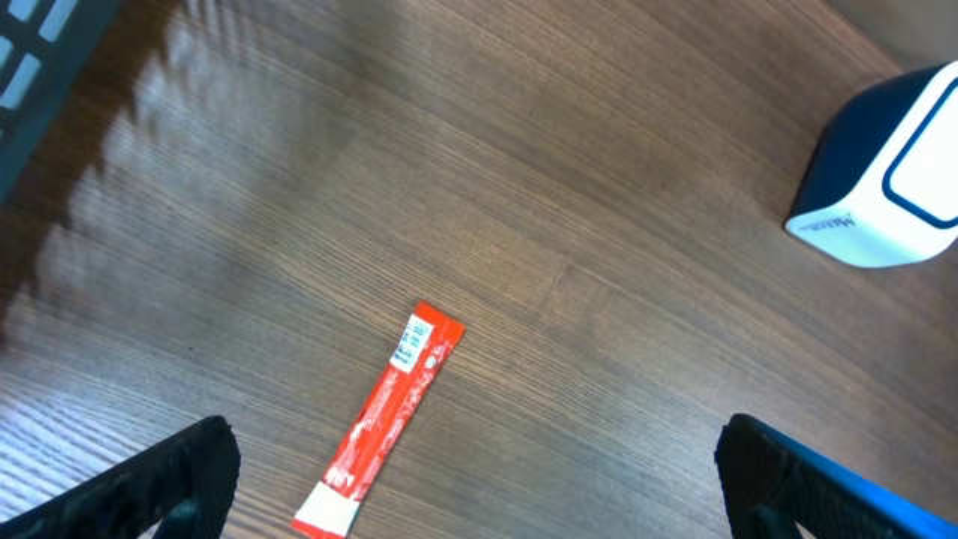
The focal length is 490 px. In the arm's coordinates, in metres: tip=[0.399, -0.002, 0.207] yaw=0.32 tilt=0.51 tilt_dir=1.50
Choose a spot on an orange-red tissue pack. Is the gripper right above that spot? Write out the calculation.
Orange-red tissue pack: at (434, 331)
Spot straight below the gripper: (404, 327)
Error right in the image ≈ 0.020 m
Error up in the image ≈ -0.003 m
Image right, in the arm's axes = (cos(yaw), sin(yaw)) = (cos(0.32), sin(0.32)) = (0.949, 0.315)
Image up, in the arm's axes = (-sin(yaw), cos(yaw)) = (-0.315, 0.949)
Move = error right · image right + error up · image up = 0.020 · (0.949, 0.315) + (-0.003) · (-0.315, 0.949) = (0.020, 0.003) m
Goal = tip + move = (0.399, -0.002) + (0.020, 0.003) = (0.419, 0.001) m
Distance to move = √(0.020² + 0.003²) = 0.02022 m
Lined up (within 0.02 m)? 0.02022 ≥ 0.02, so no
